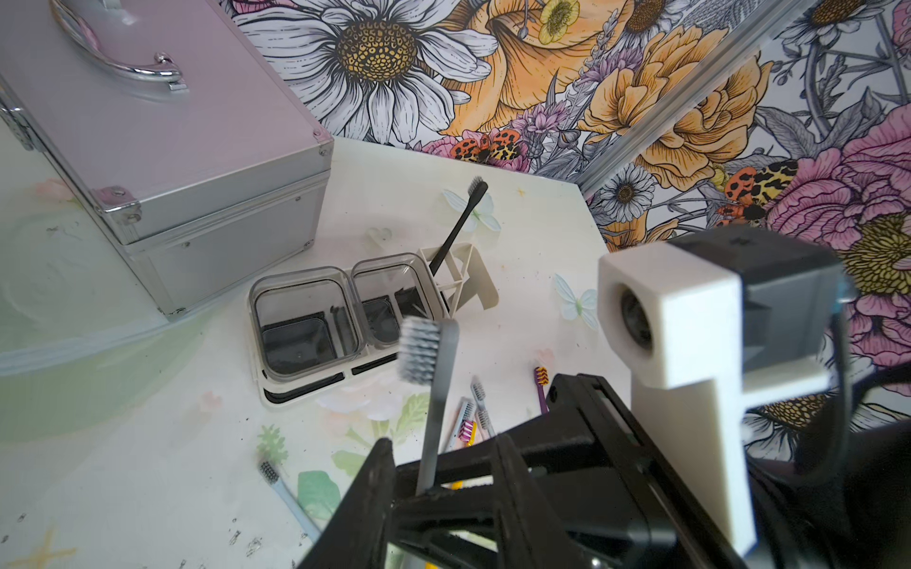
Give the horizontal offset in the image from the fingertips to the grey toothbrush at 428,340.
left: 0.5 cm

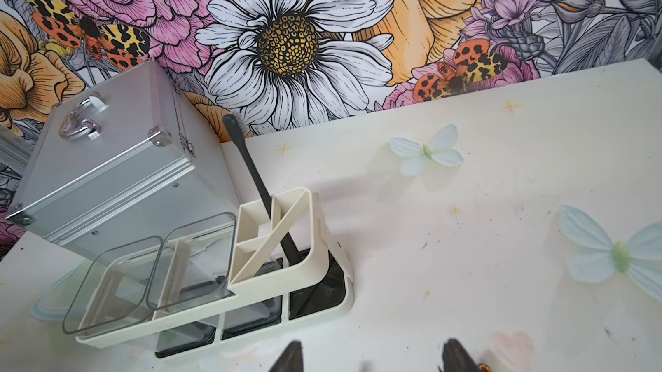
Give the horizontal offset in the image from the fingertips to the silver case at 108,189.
left: 28.2 cm

